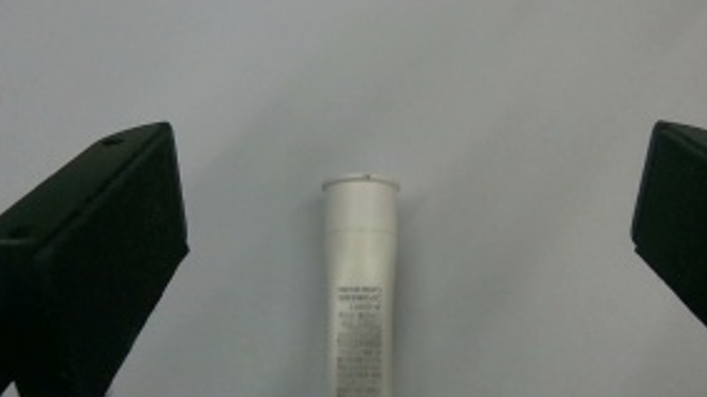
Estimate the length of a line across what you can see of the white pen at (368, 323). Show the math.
True size ~ 2.0 cm
Opposite edges: (328, 323), (393, 323)
Apparent size = 393 - 328 = 65 px
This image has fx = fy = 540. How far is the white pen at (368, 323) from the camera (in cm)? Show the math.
Depth = focal length * true size / apparent size = 540 * 2.0 / 65 = 16.6 cm
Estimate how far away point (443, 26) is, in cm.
22.7
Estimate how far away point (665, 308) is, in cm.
18.5
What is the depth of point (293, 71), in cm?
22.2
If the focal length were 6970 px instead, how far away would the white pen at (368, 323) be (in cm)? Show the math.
Depth = focal length * true size / apparent size = 6970 * 2.0 / 65 = 214.5 cm
